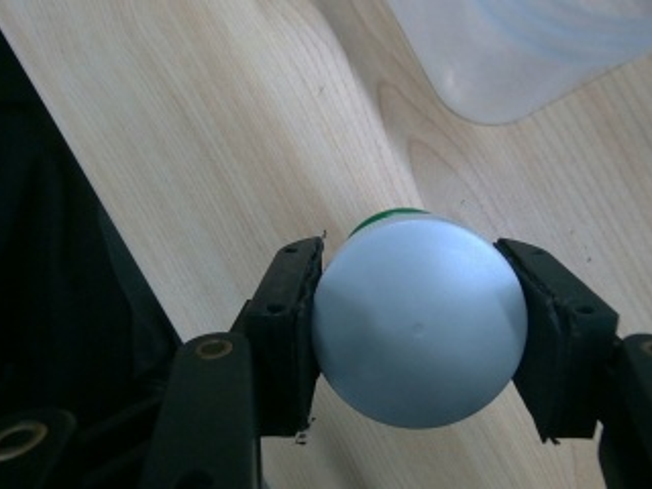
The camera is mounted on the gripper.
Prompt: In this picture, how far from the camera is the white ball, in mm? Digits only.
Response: 79

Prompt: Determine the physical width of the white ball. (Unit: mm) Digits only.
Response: 39

